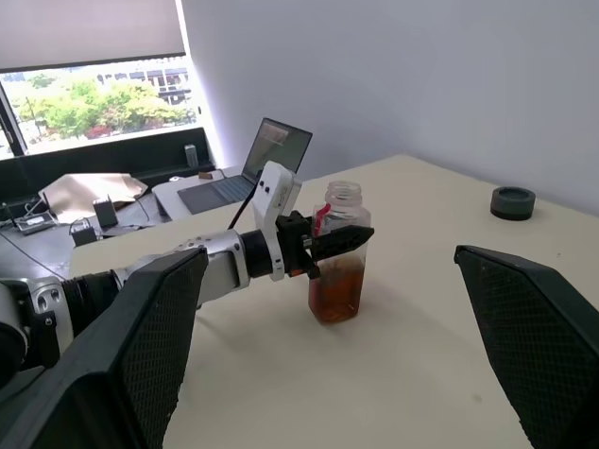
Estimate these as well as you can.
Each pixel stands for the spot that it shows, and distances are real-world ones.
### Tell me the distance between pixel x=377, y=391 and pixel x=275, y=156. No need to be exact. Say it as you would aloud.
seventy-three centimetres

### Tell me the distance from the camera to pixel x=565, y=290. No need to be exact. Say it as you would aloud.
seven centimetres

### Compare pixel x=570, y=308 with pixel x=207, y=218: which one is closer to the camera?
pixel x=570, y=308

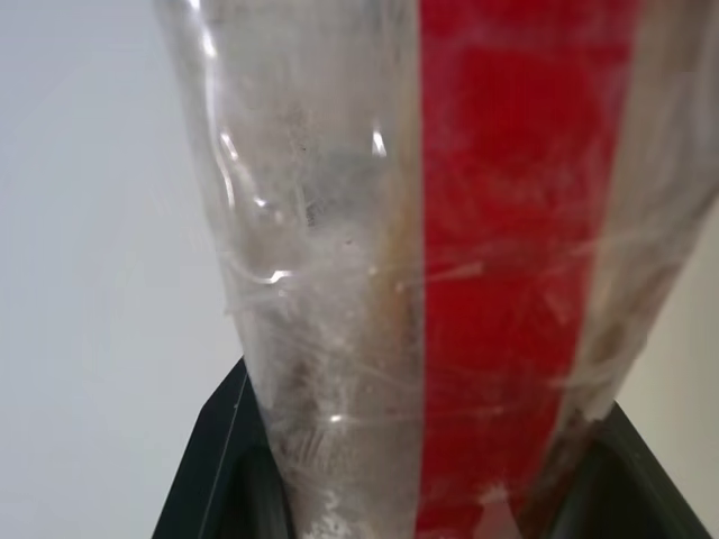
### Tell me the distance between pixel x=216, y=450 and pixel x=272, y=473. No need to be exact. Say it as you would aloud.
one centimetre

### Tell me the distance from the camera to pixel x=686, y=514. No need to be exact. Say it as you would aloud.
six centimetres

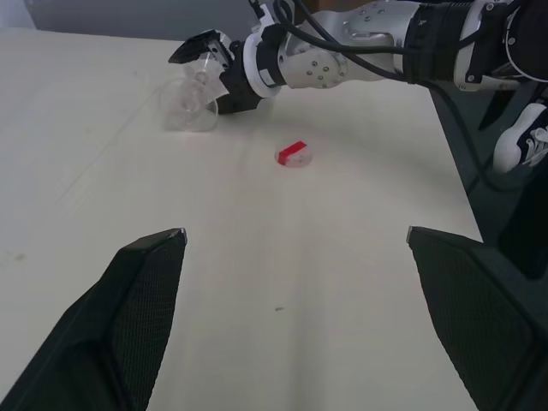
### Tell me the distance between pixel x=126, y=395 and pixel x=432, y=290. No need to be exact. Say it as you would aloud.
eight centimetres

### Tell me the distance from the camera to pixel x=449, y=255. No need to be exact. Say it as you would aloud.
eight centimetres

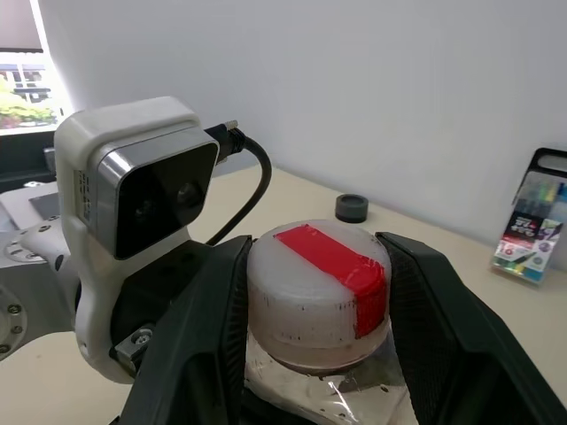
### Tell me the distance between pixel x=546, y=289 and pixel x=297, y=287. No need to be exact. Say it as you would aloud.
fifty-six centimetres

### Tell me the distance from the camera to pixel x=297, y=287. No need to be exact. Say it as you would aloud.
eight centimetres

